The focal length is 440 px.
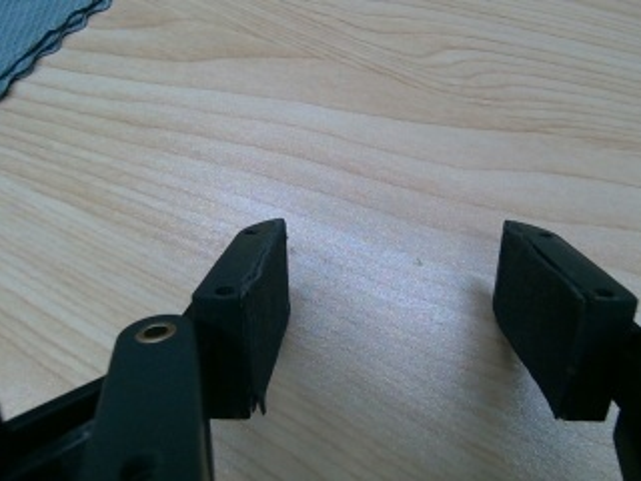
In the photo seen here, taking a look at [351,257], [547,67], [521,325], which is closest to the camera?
[521,325]

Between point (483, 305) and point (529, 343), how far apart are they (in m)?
0.029

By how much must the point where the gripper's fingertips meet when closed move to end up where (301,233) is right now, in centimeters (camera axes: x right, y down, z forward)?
(-2.3, -0.8, 0.7)

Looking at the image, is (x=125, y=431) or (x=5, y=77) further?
(x=5, y=77)

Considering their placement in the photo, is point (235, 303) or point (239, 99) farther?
point (239, 99)

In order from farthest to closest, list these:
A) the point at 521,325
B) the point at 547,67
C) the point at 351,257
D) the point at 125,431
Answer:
the point at 547,67, the point at 351,257, the point at 521,325, the point at 125,431

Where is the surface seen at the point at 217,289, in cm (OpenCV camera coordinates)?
(-1.6, 0.8, 7.0)

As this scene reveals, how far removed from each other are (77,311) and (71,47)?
10.6 centimetres

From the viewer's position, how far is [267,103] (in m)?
0.144

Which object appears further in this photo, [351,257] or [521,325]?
[351,257]

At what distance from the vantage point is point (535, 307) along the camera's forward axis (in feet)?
0.241

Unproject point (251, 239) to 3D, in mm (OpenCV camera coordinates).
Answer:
(-13, 0, 86)

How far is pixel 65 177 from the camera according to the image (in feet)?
0.440

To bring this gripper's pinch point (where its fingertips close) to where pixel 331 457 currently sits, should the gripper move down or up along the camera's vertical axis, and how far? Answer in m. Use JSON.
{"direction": "down", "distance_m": 0.039}

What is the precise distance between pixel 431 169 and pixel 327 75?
52mm

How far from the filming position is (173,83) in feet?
0.497

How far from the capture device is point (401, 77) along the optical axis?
0.481 feet

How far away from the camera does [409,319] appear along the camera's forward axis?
104mm

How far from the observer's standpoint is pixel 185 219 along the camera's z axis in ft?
0.405

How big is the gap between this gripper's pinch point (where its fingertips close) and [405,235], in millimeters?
10

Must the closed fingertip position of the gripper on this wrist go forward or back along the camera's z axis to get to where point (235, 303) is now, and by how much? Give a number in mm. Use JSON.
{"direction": "back", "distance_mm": 44}

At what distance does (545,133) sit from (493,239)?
44mm

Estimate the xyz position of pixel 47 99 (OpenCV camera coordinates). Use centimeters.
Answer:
(-9.0, -4.7, 15.1)

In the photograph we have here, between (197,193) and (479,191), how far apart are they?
0.265 ft

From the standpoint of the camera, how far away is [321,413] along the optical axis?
0.095 meters

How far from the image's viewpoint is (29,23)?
172 mm

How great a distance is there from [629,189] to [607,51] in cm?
6.3
